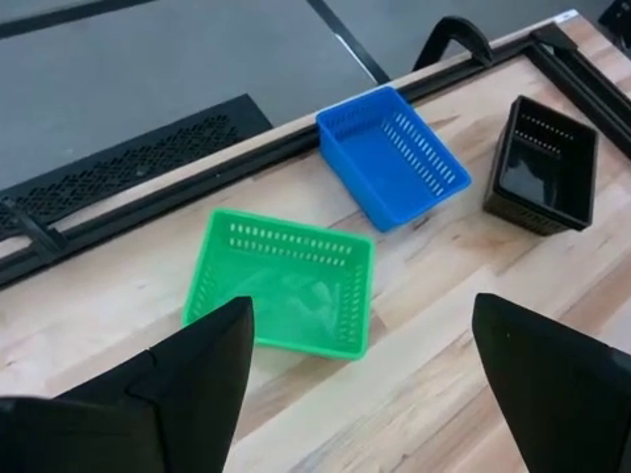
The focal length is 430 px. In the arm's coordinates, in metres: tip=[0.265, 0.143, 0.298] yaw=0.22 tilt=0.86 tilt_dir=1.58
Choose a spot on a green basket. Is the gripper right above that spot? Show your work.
Green basket: pixel (296, 264)
Spot straight below the gripper: (259, 420)
Error right in the image: about 0.029 m
Error up in the image: about 0.150 m
Image right, in the arm's axes = (cos(yaw), sin(yaw)) = (cos(0.22), sin(0.22)) = (0.976, 0.218)
Image up, in the arm's axes = (-sin(yaw), cos(yaw)) = (-0.218, 0.976)
Move = error right * image right + error up * image up = 0.029 * (0.976, 0.218) + 0.150 * (-0.218, 0.976) = (-0.004, 0.153) m
Goal = tip + move = (0.265, 0.143) + (-0.004, 0.153) = (0.261, 0.296) m
Length of the move = sqrt((-0.004)^2 + 0.153^2) = 0.153 m
Lined up (within 0.02 m)? 0.153 >= 0.02, so no
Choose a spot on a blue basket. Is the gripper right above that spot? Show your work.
Blue basket: pixel (401, 172)
Spot straight below the gripper: (259, 420)
Error right in the image: about 0.154 m
Error up in the image: about 0.283 m
Image right, in the arm's axes = (cos(yaw), sin(yaw)) = (cos(0.22), sin(0.22)) = (0.976, 0.218)
Image up, in the arm's axes = (-sin(yaw), cos(yaw)) = (-0.218, 0.976)
Move = error right * image right + error up * image up = 0.154 * (0.976, 0.218) + 0.283 * (-0.218, 0.976) = (0.089, 0.310) m
Goal = tip + move = (0.265, 0.143) + (0.089, 0.310) = (0.354, 0.453) m
Length of the move = sqrt(0.089^2 + 0.310^2) = 0.323 m
Lined up (within 0.02 m)? 0.323 >= 0.02, so no
